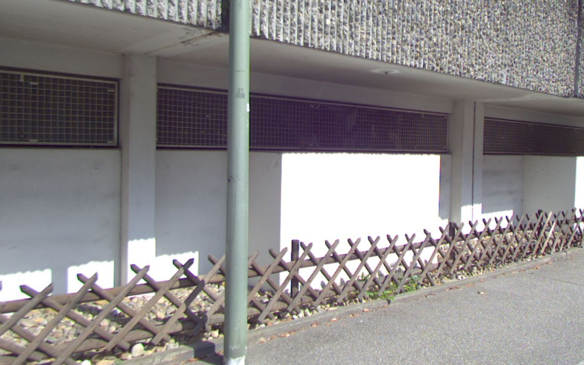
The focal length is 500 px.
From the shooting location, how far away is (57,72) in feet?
14.0

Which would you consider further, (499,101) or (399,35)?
(499,101)

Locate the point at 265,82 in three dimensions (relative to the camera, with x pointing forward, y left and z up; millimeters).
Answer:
(5457, 288, 1059)

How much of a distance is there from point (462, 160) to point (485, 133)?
1.03 metres

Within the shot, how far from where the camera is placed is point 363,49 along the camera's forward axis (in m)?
3.90

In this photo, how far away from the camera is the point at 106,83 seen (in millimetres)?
4546

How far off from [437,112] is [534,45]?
2.03 meters

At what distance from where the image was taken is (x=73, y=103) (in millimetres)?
4420

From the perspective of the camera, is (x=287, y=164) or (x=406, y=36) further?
(x=287, y=164)

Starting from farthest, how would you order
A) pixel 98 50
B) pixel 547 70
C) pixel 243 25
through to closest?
pixel 547 70 → pixel 98 50 → pixel 243 25

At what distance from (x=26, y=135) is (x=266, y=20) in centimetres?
227

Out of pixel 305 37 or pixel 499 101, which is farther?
pixel 499 101

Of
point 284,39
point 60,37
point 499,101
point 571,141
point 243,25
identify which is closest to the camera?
point 243,25

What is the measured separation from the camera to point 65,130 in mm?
4399

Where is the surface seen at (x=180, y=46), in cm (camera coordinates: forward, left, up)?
(417, 92, 110)

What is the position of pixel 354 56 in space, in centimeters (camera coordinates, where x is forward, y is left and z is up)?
(423, -54, 105)

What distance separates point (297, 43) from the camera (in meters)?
3.65

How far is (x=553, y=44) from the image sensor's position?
577 cm

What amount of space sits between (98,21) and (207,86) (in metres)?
1.96

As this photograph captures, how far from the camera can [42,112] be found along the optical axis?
427cm

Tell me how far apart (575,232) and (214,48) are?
230 inches

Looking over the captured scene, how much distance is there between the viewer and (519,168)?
866 centimetres

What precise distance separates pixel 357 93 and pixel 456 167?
90.1 inches
